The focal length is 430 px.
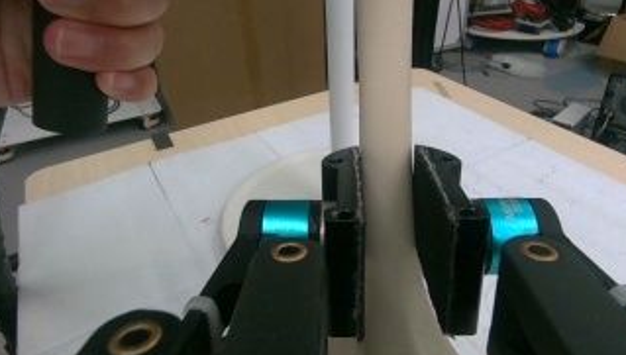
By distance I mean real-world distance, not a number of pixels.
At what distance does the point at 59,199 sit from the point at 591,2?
354.9cm

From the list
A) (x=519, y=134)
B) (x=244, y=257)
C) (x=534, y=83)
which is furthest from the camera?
(x=534, y=83)

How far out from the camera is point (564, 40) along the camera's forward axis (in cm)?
263.0

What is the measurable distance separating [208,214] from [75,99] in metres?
0.234

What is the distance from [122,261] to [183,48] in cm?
141.8

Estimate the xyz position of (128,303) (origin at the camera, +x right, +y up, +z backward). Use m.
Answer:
(-0.133, -0.091, -0.320)

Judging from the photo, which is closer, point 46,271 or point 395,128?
point 395,128

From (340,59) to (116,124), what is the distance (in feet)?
6.756

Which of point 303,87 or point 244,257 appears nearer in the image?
point 244,257

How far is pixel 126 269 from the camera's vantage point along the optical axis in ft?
1.146

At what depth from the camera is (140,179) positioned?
45.9cm

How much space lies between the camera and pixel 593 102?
201.7 centimetres

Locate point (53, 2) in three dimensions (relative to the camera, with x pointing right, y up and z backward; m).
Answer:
(-0.088, 0.060, -0.150)

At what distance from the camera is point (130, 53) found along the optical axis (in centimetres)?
16.9

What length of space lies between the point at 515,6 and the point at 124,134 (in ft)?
8.122

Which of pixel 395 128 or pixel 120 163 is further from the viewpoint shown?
pixel 120 163

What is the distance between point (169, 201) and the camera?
0.422 meters

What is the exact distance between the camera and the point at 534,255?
6.3 cm

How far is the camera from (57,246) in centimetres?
38.0

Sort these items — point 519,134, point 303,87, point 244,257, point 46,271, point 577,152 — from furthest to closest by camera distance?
point 303,87
point 519,134
point 577,152
point 46,271
point 244,257

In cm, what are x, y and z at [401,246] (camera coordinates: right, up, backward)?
(2.1, -1.6, -10.0)

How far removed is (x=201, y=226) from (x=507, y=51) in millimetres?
2832

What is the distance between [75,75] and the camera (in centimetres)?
17.1
